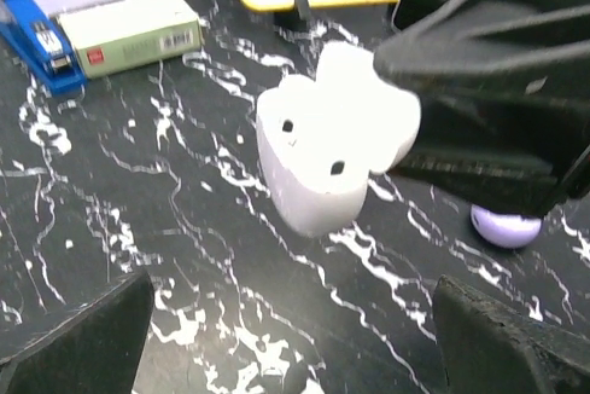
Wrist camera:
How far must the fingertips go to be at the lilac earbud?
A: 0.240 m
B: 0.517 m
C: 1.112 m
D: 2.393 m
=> A
